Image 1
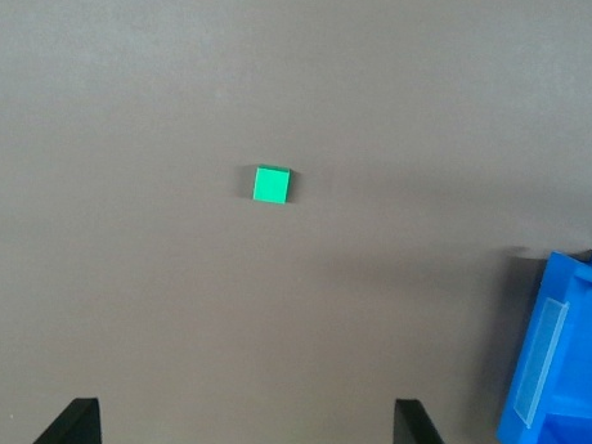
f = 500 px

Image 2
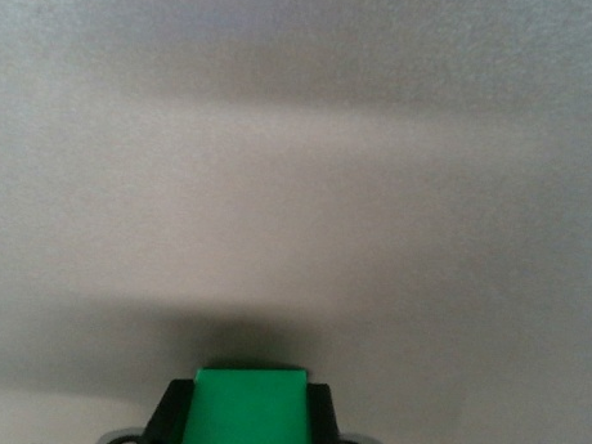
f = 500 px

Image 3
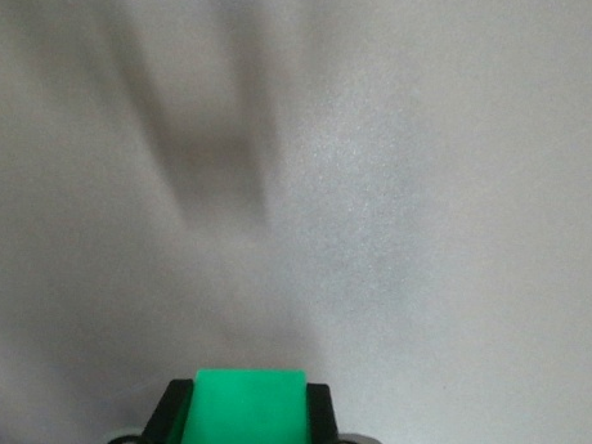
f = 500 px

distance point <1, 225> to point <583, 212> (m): 0.25
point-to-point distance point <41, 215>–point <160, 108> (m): 0.07
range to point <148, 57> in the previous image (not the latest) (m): 0.12
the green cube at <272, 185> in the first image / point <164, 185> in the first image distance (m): 0.12
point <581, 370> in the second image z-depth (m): 0.15
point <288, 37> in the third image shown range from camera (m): 0.18
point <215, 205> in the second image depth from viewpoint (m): 0.13
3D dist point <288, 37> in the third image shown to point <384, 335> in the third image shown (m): 0.15
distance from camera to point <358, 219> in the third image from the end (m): 0.56
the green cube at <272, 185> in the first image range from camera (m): 0.53
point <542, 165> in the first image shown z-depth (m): 0.55
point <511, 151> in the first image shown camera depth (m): 0.55
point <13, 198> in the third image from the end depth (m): 0.56
